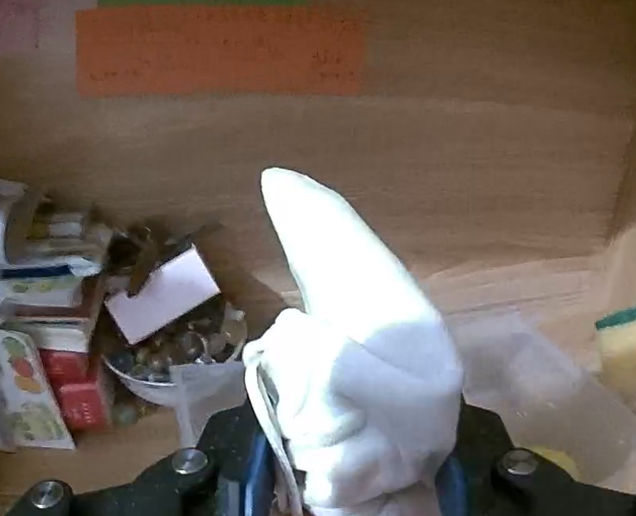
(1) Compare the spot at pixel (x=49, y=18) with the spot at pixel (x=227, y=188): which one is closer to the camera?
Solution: The spot at pixel (x=49, y=18).
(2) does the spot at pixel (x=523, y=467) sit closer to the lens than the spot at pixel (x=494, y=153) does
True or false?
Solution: True.
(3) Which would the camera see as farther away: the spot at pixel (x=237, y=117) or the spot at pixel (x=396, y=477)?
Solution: The spot at pixel (x=237, y=117).
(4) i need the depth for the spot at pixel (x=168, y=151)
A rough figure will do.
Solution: 12 in.
